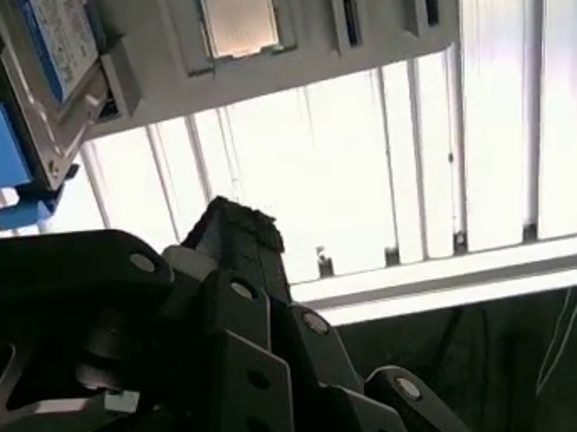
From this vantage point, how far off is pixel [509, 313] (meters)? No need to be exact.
Its depth is about 1.45m.

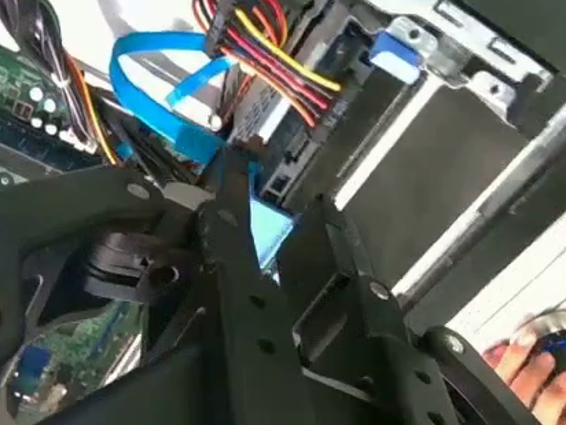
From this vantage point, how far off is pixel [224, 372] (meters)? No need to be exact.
Its depth is about 0.08m.

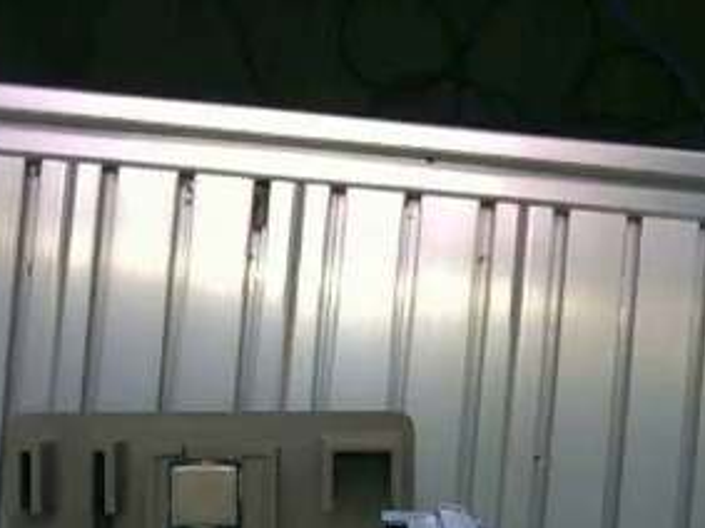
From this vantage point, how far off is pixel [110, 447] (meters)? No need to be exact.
Its depth is about 0.49m.

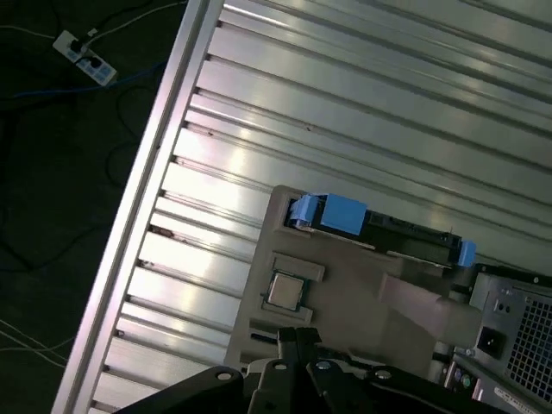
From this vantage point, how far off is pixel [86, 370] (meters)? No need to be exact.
Its depth is about 0.37m.

